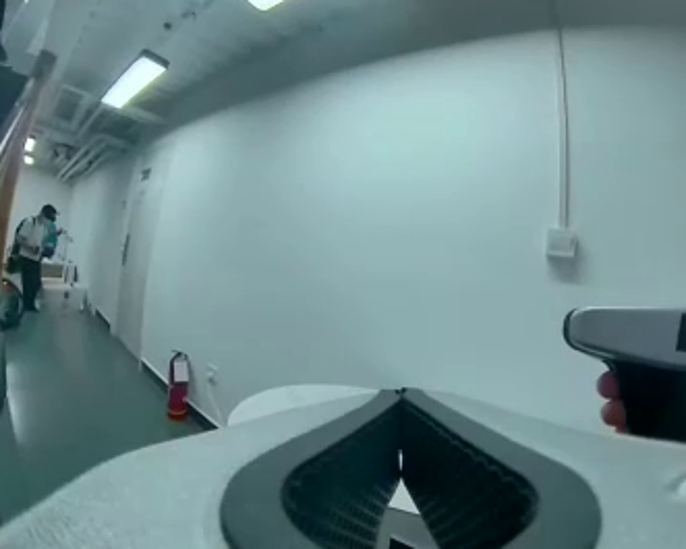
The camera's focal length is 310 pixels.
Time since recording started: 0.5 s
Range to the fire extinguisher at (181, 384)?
Roughly 206cm.

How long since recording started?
0.5 s

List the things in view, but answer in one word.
Extinguisher

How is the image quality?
The image is a bit soft and blurry, with a cool greenish tint.

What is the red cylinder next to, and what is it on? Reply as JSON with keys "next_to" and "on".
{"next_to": "wall", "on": "floor"}

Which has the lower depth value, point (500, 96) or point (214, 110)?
I'd say point (500, 96).

